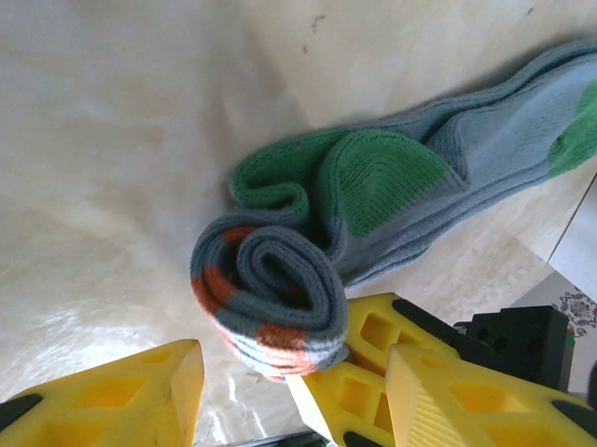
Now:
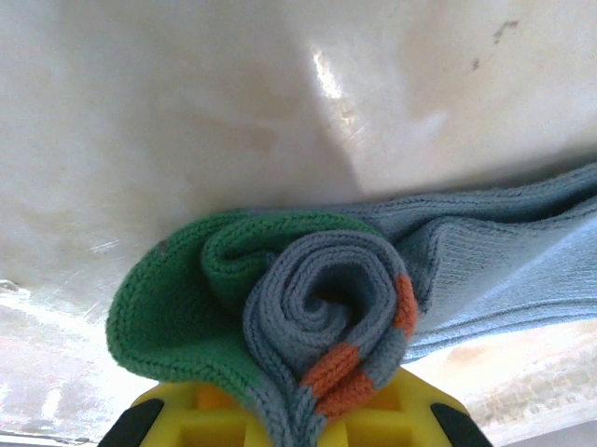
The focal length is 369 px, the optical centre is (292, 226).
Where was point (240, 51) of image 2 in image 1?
[116, 65]
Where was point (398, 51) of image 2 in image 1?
[244, 48]
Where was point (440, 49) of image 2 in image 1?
[275, 42]
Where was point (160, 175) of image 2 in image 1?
[68, 183]
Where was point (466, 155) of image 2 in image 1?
[320, 119]
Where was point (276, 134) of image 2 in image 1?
[163, 129]
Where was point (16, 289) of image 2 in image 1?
out of view
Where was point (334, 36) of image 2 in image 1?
[191, 43]
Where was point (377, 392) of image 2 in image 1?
on the gripper
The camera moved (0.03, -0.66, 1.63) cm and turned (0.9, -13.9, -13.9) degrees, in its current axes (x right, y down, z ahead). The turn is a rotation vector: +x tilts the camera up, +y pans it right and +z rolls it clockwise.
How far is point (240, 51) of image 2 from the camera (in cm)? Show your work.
In image 1: (116, 65)
Lens distortion: small
With the camera's turn undone = (116, 65) rotated by (-0.9, 13.9, 13.9) degrees = (255, 58)
Disparity in x = 255 − 240 = 15 px
Pixels from centre = 255 − 292 = -37 px
Depth = (focal length × move right − pixels from centre × move ahead) ÷ disparity = (369 × 0.03 − (-37) × 1.63) ÷ 15 = (11.07 − (-60.31)) ÷ 15 = 71.38 ÷ 15 = 4.8 cm
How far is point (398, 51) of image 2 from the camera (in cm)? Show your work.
In image 1: (244, 48)
Lens distortion: small
With the camera's turn undone = (244, 48) rotated by (-0.9, 13.9, 13.9) degrees = (377, 58)
Disparity in x = 377 − 398 = -21 px
Pixels from centre = 377 − 292 = 85 px
Depth = (focal length × move right − pixels from centre × move ahead) ÷ disparity = (369 × 0.03 − 85 × 1.63) ÷ (-21) = (11.07 − 138.55) ÷ (-21) = -127.48 ÷ (-21) = 6.1 cm
